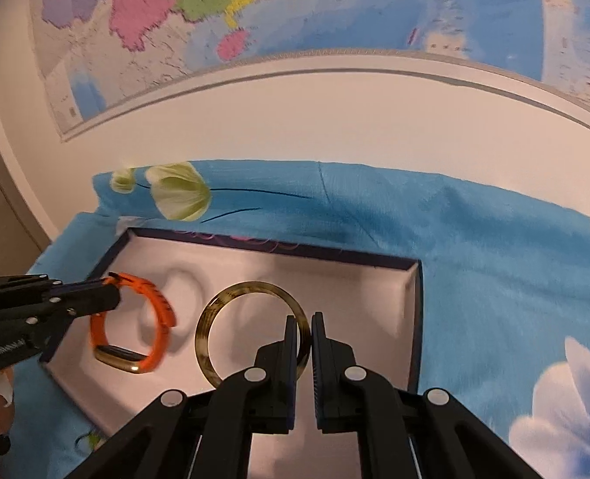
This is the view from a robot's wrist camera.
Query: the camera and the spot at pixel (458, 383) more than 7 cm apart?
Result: yes
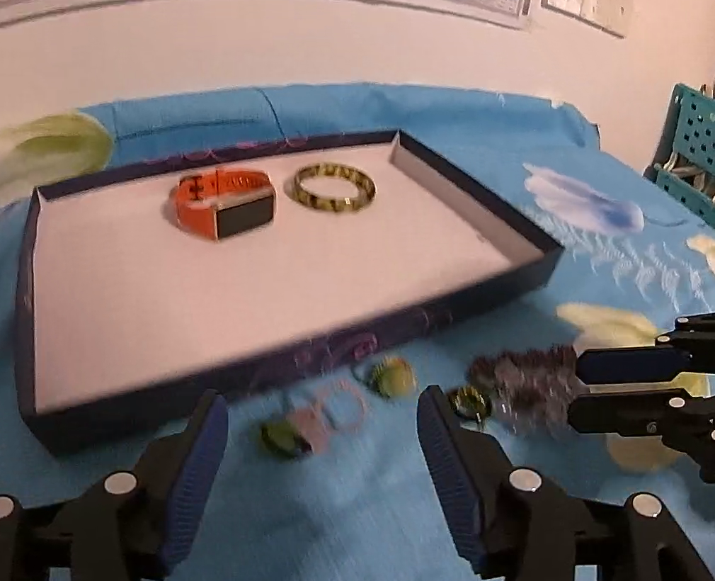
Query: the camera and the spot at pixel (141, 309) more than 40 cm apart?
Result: no
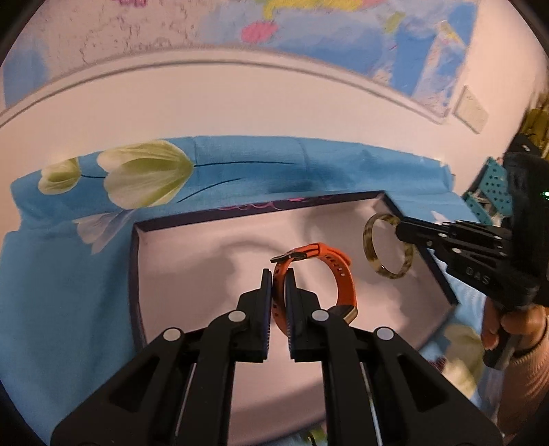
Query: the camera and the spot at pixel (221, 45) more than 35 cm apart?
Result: no
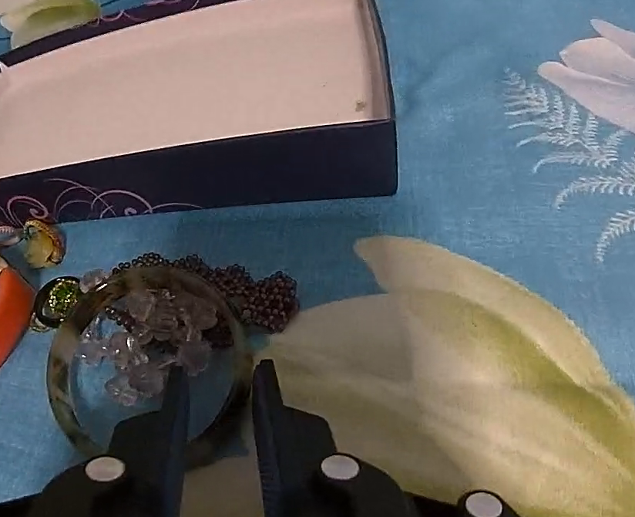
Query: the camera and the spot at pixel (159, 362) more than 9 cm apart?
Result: yes
